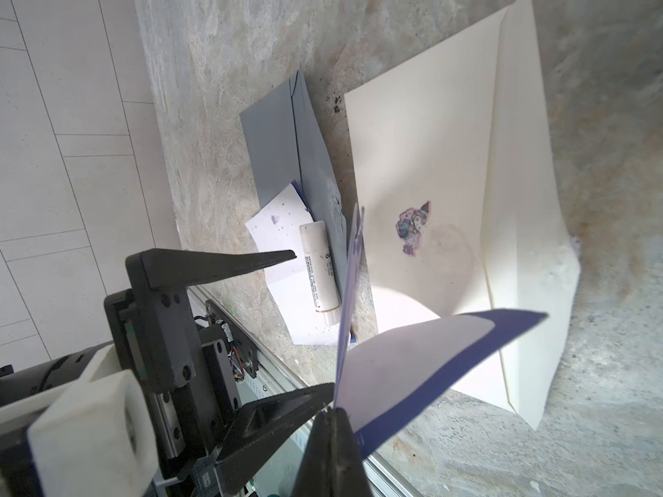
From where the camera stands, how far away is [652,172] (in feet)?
0.404

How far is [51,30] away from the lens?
503 millimetres

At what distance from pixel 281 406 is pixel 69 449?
126 millimetres

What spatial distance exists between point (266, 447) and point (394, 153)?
195mm

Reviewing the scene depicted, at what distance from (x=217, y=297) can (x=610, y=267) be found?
57.8 cm

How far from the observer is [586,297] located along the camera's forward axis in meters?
0.145

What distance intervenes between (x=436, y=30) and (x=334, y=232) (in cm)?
15.7

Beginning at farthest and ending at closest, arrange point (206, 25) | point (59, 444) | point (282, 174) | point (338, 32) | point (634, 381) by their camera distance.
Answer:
point (206, 25) → point (282, 174) → point (338, 32) → point (634, 381) → point (59, 444)

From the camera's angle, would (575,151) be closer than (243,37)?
Yes

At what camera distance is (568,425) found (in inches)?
6.39

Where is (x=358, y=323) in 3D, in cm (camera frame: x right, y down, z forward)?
(2.6, 7.2, 27.6)

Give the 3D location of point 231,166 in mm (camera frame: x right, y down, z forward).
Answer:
(-143, -107, 398)

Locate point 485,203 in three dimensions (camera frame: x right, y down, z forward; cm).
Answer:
(9.2, -2.4, 17.1)

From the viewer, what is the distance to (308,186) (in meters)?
0.287

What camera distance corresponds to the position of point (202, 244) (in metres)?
0.561

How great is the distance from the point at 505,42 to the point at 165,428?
253 mm

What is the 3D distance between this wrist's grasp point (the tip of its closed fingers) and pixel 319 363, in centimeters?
26.5

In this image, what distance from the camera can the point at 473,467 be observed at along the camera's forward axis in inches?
8.44

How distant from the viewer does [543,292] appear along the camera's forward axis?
158 mm

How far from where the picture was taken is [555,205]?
14.7 cm

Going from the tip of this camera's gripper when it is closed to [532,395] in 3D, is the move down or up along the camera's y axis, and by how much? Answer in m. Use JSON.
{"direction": "down", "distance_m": 0.030}

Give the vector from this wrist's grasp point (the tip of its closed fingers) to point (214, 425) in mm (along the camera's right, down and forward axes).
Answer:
(-71, 48, 77)

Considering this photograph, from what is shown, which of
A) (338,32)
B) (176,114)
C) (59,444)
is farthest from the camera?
(176,114)

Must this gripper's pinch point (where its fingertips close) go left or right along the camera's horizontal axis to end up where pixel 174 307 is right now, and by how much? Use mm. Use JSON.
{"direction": "left", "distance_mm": 83}

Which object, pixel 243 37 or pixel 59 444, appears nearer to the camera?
pixel 59 444

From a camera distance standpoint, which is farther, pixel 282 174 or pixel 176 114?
pixel 176 114

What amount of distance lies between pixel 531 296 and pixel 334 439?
0.147 meters
